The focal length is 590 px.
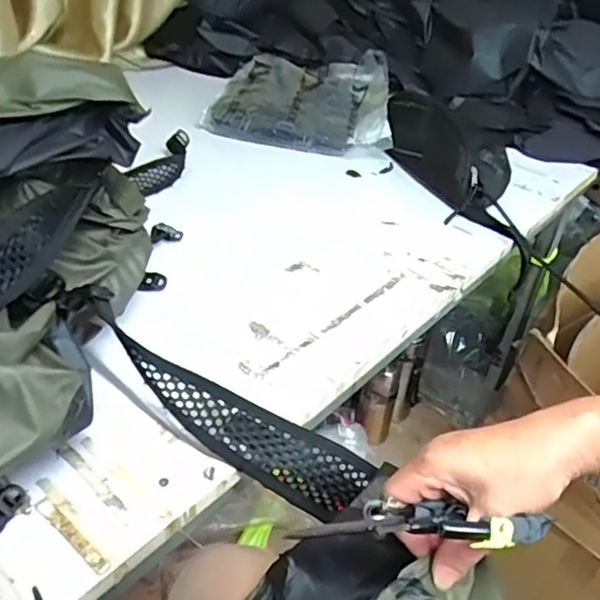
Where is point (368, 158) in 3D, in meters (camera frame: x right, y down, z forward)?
(0.101, -0.208, 0.876)

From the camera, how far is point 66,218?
467mm

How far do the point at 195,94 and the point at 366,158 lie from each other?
328mm

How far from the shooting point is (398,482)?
382 mm

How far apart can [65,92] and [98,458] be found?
313 millimetres

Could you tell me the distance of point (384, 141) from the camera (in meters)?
0.881

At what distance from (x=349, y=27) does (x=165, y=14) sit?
1.139 ft

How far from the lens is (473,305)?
1.172 metres

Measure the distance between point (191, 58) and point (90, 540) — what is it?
924mm

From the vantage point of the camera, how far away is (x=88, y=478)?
43.6 cm

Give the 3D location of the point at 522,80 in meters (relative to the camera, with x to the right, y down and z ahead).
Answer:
(0.397, -0.393, 1.063)

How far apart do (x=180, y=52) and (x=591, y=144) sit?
0.733 m

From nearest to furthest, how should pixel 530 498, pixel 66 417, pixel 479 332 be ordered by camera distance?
pixel 530 498 → pixel 66 417 → pixel 479 332

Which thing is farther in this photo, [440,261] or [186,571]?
[440,261]

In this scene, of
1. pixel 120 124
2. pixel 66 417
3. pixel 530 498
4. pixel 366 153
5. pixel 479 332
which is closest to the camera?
pixel 530 498

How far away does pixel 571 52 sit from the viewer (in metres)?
1.066

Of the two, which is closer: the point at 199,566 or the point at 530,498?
the point at 530,498

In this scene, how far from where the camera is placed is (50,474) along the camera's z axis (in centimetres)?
43.4

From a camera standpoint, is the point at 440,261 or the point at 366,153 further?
the point at 366,153

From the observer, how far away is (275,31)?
117.3cm

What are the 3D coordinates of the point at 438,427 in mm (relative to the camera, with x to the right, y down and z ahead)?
(291, 268, 1247)

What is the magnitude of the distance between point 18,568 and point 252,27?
42.94 inches

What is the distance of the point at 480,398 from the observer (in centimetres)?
119.7
